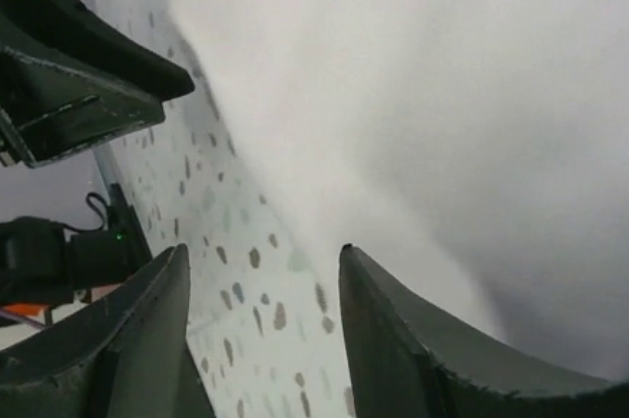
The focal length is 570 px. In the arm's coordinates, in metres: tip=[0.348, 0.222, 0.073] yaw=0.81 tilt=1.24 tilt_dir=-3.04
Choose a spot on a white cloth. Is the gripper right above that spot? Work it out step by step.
White cloth: pixel (452, 39)
Spot straight below the gripper: (430, 234)
Error right in the image ≈ 0.004 m
Error up in the image ≈ 0.058 m
Image right, in the arm's axes = (cos(yaw), sin(yaw)) = (cos(0.81), sin(0.81)) = (0.689, 0.724)
Image up, in the arm's axes = (-sin(yaw), cos(yaw)) = (-0.724, 0.689)
Move = error right · image right + error up · image up = 0.004 · (0.689, 0.724) + 0.058 · (-0.724, 0.689) = (-0.039, 0.043) m
Target = tip + move = (0.348, 0.222) + (-0.039, 0.043) = (0.309, 0.265) m
Length of the move = √((-0.039)² + 0.043²) = 0.058 m
Lined up (within 0.02 m)? 0.058 ≥ 0.02, so no
